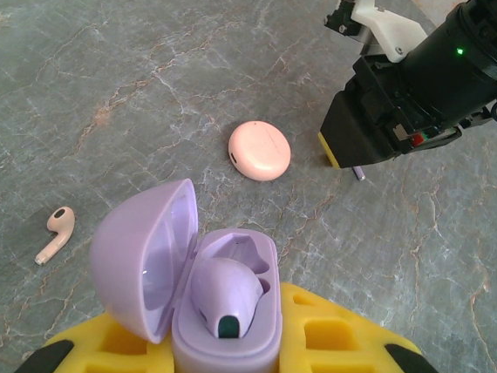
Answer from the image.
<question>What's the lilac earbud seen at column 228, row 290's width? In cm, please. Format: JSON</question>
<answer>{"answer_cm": 1.3}</answer>
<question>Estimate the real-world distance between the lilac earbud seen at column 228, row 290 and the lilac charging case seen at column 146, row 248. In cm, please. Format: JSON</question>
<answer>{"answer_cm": 1.6}</answer>
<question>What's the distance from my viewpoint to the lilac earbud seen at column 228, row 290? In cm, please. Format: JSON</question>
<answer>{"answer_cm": 5.9}</answer>
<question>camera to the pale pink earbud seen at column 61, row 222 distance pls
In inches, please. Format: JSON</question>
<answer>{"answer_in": 7.4}</answer>
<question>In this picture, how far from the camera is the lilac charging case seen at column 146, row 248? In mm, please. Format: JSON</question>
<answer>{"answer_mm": 58}</answer>
